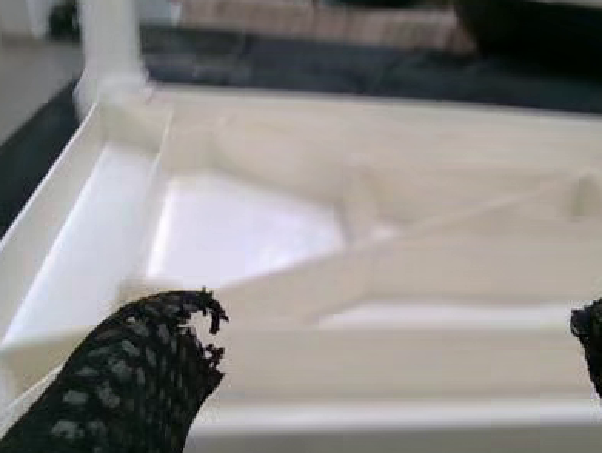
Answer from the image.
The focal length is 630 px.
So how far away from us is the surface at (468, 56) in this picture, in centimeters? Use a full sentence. Looking through the camera, the surface at (468, 56) is about 84.6 centimeters away.
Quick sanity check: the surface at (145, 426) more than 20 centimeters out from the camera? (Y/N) N
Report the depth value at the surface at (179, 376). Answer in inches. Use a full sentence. The z-distance from the camera to the surface at (179, 376) is 3.3 inches.
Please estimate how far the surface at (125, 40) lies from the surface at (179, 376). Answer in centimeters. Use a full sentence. The actual distance between the surface at (125, 40) and the surface at (179, 376) is close to 37.4 centimeters.
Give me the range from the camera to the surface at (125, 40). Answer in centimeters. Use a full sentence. Measured from the camera, the surface at (125, 40) is 41.8 centimeters away.
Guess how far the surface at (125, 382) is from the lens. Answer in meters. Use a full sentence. The range from the camera to the surface at (125, 382) is 0.073 meters.
